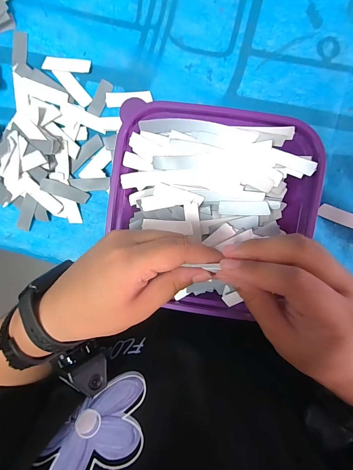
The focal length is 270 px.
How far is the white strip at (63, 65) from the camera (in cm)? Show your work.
Edge pixels: (42, 63), (90, 67)
Real size ≈ 4.9 cm
Apparent size = √((90 - 42)² + (67 - 63)²) = 48 px
Distance = focal length · real size / apparent size = 270 · 4.9 / 48 = 27.6 cm
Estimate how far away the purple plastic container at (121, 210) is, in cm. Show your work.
Edge pixels: (109, 196), (315, 226)
Real size ≈ 20.2 cm
Apparent size = √((315 - 109)² + (226 - 196)²) = 208 px
Distance = focal length · real size / apparent size = 270 · 20.2 / 208 = 26.2 cm
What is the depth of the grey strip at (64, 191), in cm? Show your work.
Edge pixels: (40, 182), (87, 200)
Real size ≈ 5.3 cm
Apparent size = √((87 - 40)² + (200 - 182)²) = 50 px
Distance = focal length · real size / apparent size = 270 · 5.3 / 50 = 28.6 cm
